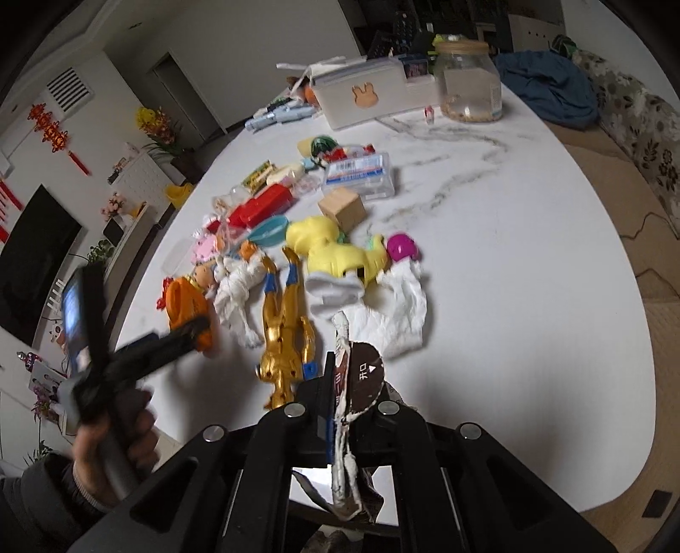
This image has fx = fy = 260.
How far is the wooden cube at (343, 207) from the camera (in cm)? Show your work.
Actual span ≈ 4.7 cm
Edge pixels: (330, 192), (358, 224)
Span in the image = sqrt((358 - 330)^2 + (224 - 192)^2) = 43 px
Distance = focal length * actual span / span in the image = 260 * 4.7 / 43 = 28.4 cm
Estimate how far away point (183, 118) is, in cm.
283.5
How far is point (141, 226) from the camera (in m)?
2.04
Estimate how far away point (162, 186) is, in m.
2.19
